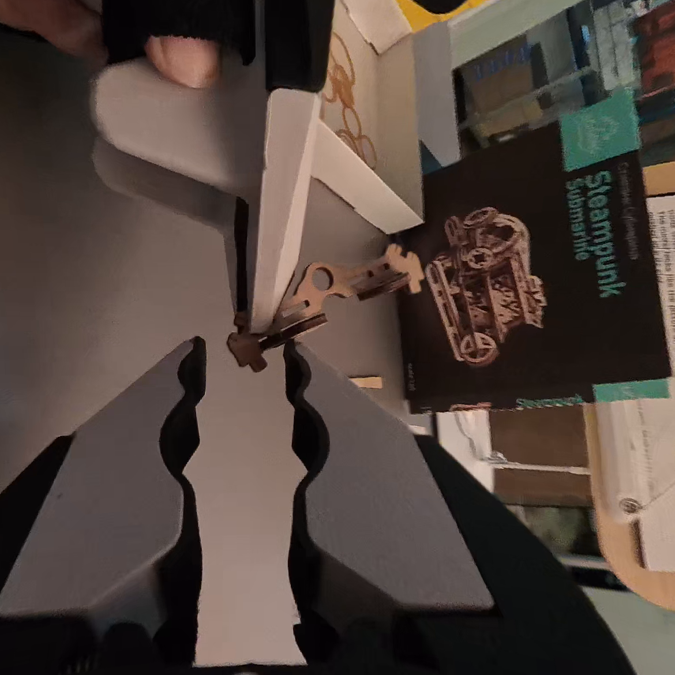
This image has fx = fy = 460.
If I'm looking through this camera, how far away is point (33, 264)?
15.2 cm
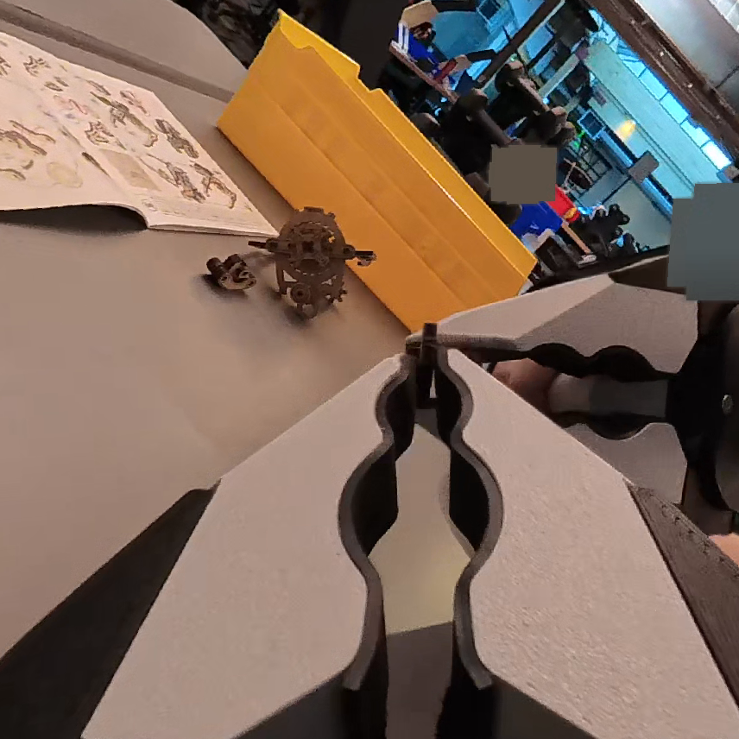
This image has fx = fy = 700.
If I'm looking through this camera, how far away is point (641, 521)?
8.6 cm
